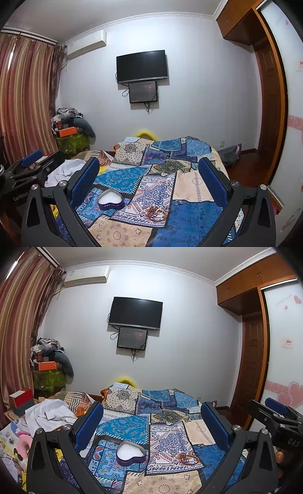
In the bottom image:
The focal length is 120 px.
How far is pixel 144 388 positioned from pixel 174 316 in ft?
3.894

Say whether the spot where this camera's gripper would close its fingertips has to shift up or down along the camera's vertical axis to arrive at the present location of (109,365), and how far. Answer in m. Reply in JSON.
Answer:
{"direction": "up", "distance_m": 0.089}

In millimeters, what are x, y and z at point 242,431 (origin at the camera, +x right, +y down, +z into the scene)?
(66, 45, 56)

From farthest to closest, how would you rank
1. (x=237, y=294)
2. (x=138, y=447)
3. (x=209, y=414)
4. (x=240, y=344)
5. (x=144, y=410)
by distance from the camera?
(x=240, y=344) → (x=237, y=294) → (x=144, y=410) → (x=138, y=447) → (x=209, y=414)

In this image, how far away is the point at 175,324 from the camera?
1654mm

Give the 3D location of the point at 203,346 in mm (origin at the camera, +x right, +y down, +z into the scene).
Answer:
(855, -377, 1764)

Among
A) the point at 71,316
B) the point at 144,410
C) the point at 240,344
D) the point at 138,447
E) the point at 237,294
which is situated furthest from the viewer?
the point at 240,344

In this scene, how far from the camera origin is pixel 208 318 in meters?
1.708

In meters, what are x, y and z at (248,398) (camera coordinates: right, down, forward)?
(1.706, 0.504, 1.468)

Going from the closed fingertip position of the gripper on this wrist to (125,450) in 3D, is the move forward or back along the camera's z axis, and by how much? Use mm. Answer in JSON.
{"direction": "forward", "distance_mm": 193}

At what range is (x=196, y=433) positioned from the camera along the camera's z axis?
457 millimetres

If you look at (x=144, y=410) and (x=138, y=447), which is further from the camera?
(x=144, y=410)

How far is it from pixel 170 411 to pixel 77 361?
61.26 inches

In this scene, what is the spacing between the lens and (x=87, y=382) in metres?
1.600

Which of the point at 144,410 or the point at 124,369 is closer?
the point at 144,410

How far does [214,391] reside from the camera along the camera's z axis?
1.935m

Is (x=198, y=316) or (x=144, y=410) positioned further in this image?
(x=198, y=316)

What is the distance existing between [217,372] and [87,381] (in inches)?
86.86

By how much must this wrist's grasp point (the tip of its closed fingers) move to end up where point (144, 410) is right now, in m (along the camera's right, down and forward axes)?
(-0.050, 0.259, 0.685)

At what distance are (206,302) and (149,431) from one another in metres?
2.146

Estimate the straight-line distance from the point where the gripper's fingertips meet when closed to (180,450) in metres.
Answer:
0.326

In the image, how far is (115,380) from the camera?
5.456 ft

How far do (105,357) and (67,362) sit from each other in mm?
590

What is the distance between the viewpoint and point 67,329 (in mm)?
1424

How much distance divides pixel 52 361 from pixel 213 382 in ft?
8.419

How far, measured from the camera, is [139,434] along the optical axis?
44.8cm

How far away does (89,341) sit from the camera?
1.518m
